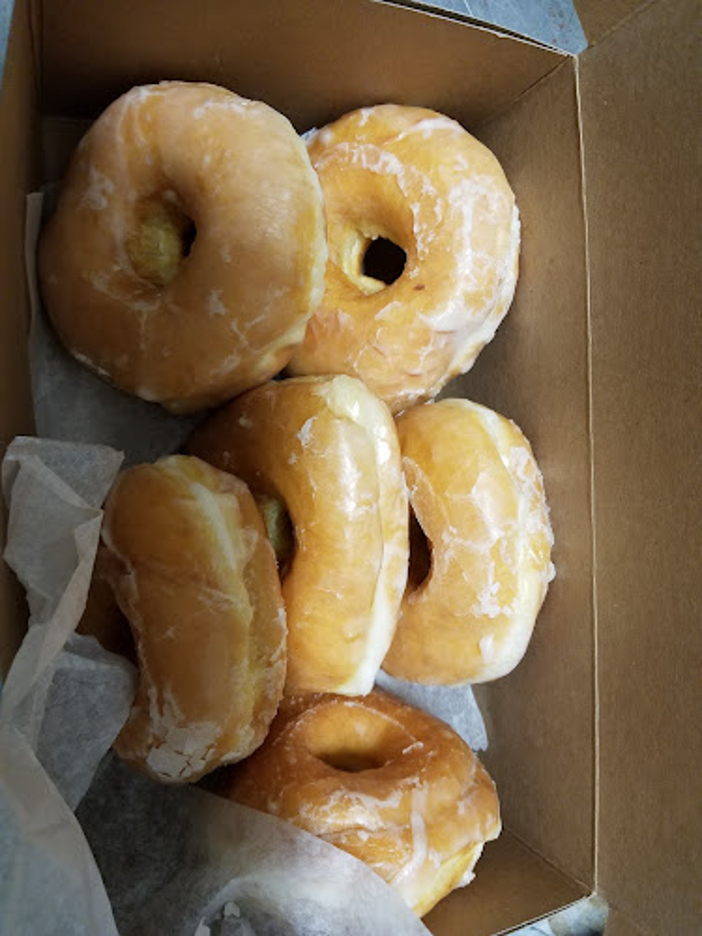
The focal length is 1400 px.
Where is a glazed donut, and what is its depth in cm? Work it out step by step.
Location: (156, 255)
Opposite edges: (167, 405), (208, 87)
Size in the image = √((208 - 167)² + (405 - 87)²) = 321 px
Physical size ≈ 9.3 cm
Distance = focal length × physical size / size in the image = 1400 × 9.3 / 321 = 40.6 cm
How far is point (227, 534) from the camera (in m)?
0.380
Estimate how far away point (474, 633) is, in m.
0.422
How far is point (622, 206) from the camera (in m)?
0.400
